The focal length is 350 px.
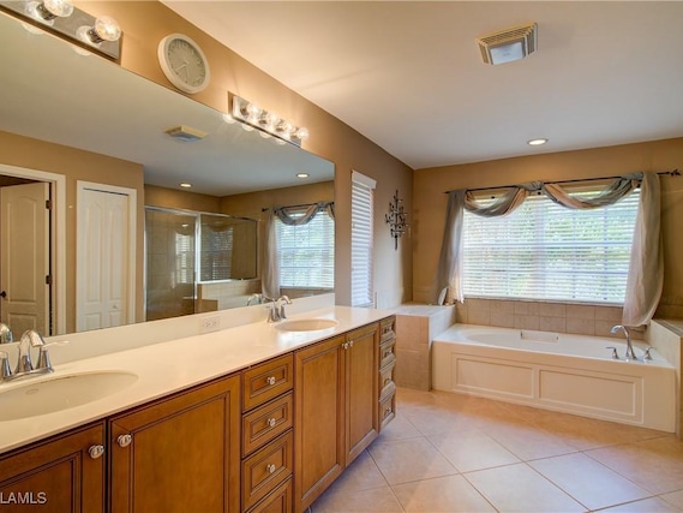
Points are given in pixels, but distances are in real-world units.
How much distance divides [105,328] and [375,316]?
1514 mm

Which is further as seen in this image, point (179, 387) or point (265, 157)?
point (265, 157)

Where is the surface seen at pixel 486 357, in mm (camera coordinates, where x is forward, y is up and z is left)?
(3230, -947, -1367)

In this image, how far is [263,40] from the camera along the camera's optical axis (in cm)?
187

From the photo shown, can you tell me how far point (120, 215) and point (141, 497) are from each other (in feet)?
3.52

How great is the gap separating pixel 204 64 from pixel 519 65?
1810 millimetres

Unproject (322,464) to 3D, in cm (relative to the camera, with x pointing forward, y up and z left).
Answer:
(179, -107, 10)

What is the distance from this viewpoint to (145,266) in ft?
5.24

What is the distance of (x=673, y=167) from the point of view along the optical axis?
3.24 m

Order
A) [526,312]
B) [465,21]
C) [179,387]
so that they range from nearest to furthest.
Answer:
[179,387], [465,21], [526,312]

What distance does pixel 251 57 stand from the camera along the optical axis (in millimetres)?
2016

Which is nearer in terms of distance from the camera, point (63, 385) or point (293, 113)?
point (63, 385)

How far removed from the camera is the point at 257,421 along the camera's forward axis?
54.7 inches

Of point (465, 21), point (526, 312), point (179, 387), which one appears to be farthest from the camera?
point (526, 312)

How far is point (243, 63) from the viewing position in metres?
2.03

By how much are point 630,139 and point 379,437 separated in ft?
11.8

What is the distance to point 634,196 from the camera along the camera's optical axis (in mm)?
3380

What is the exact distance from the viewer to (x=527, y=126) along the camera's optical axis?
3032mm

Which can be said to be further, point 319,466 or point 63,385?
point 319,466

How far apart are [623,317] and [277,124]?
366 cm

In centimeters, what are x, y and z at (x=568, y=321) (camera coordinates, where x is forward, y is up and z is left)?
(368, -70, -244)

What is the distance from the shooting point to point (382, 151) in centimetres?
366

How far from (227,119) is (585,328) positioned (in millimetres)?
3913
